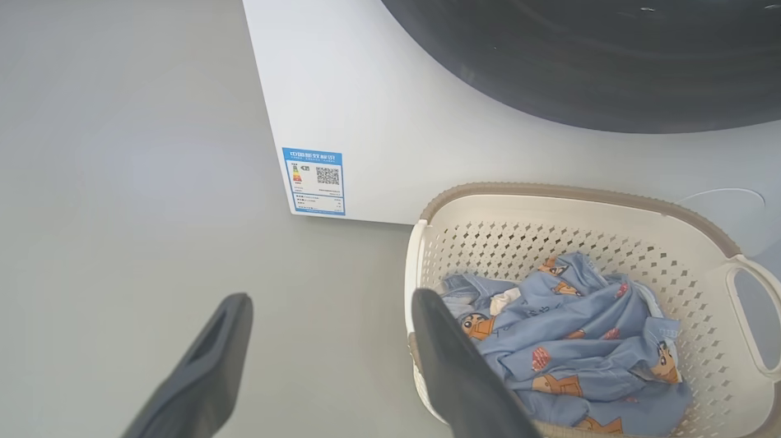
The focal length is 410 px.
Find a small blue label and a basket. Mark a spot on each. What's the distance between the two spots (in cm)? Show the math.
Small blue label: pixel (313, 167), depth ≈ 45.9 cm
Basket: pixel (492, 228), depth ≈ 43.7 cm
Difference across the image ≈ 20.4 cm
Depth difference = 45.9 − 43.7 = 2.2 cm
Straight-line distance = √(difference across the image² + depth difference²) = √(20.4² + 2.2²) = 20.5 cm
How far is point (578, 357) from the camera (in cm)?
36.8
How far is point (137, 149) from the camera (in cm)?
64.0
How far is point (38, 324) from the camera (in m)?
0.481
